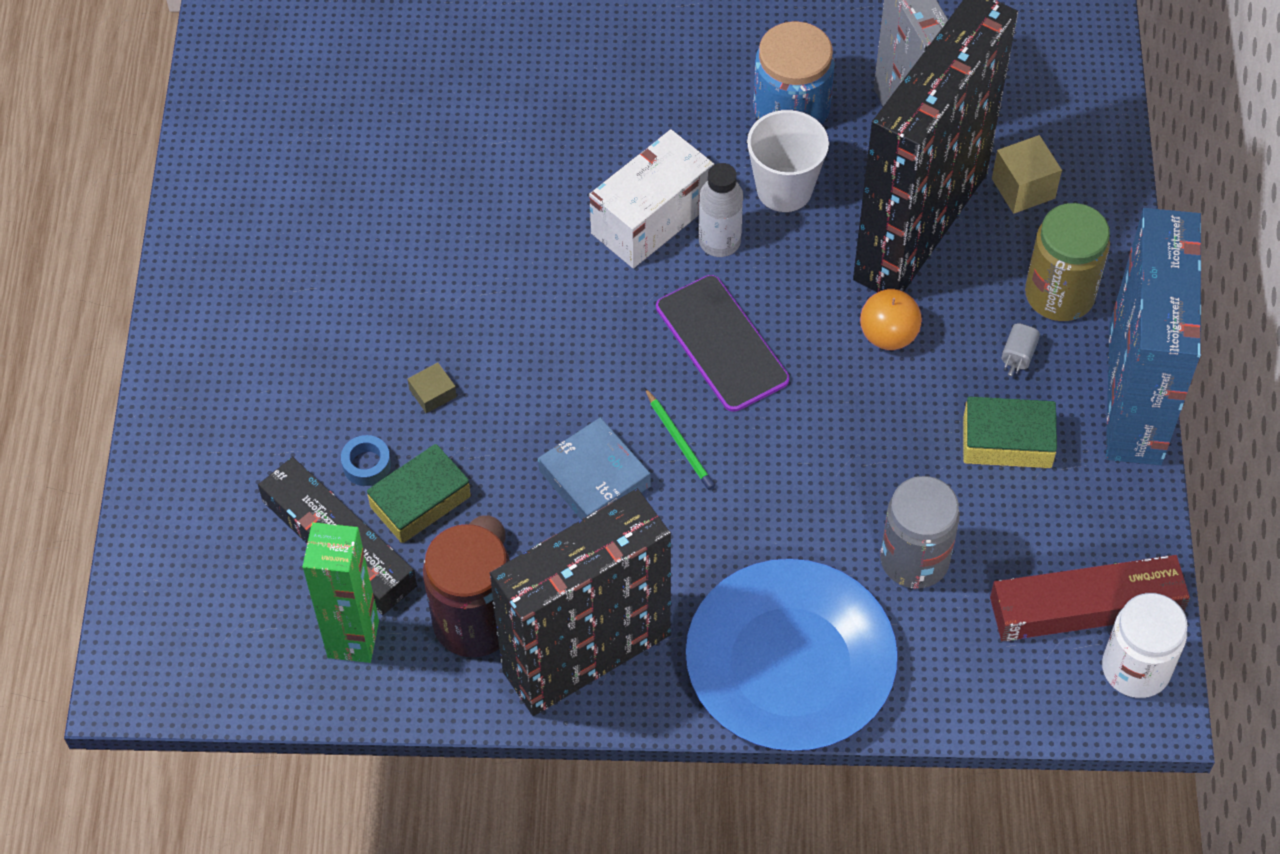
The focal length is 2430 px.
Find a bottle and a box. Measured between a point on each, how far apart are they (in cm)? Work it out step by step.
Bottle: pixel (720, 212), depth ≈ 254.5 cm
Box: pixel (593, 469), depth ≈ 244.9 cm
Gap across the image ≈ 29.8 cm
Depth gap = 254.5 − 244.9 = 9.6 cm
Distance = √(gap across the image² + depth gap²) = √(29.8² + 9.6²) = 31.3 cm
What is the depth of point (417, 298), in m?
2.590
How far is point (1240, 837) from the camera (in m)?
2.875
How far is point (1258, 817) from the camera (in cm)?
278.7
